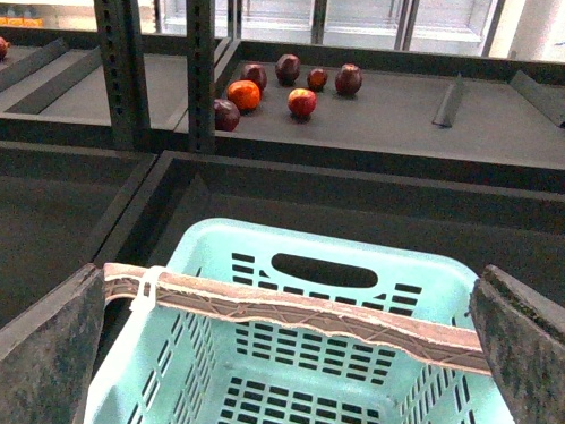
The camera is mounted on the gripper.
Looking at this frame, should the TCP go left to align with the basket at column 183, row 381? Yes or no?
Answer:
yes
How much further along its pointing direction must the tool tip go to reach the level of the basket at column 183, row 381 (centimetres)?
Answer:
21.1 centimetres
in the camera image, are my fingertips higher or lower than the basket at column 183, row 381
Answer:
higher
